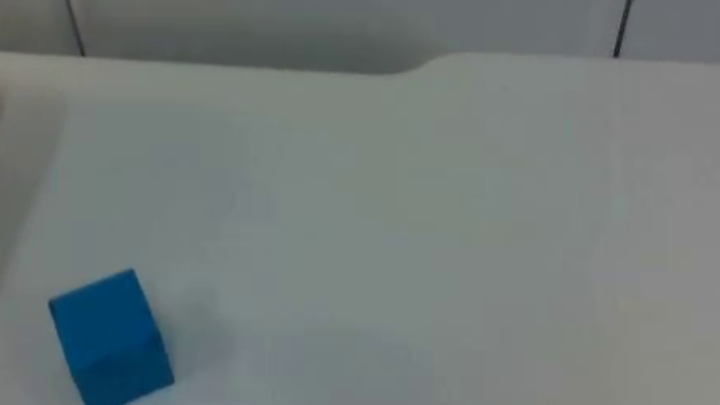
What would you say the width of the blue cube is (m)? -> 0.048 m.
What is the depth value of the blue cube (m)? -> 0.508 m.
